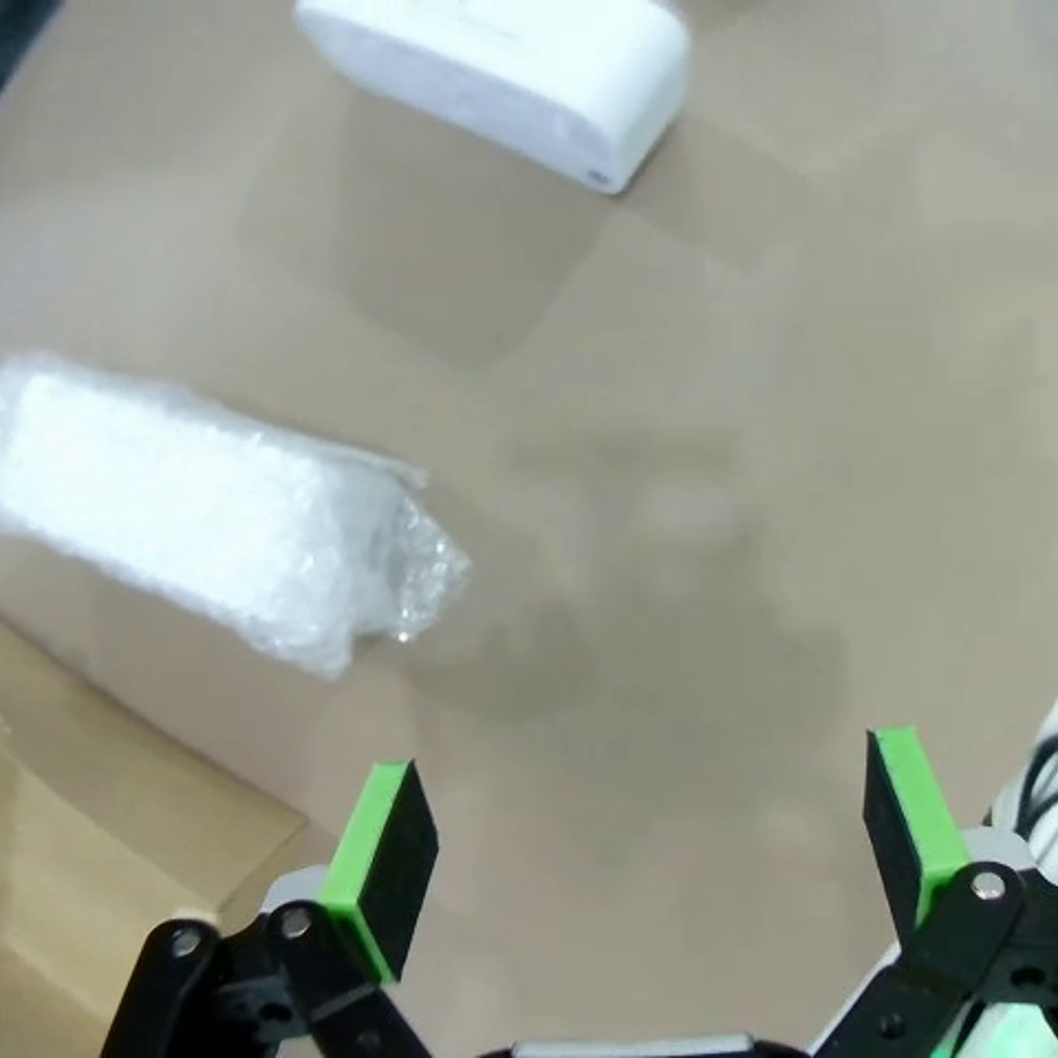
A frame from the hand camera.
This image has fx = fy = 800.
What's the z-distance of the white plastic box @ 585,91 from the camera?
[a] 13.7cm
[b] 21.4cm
[b]
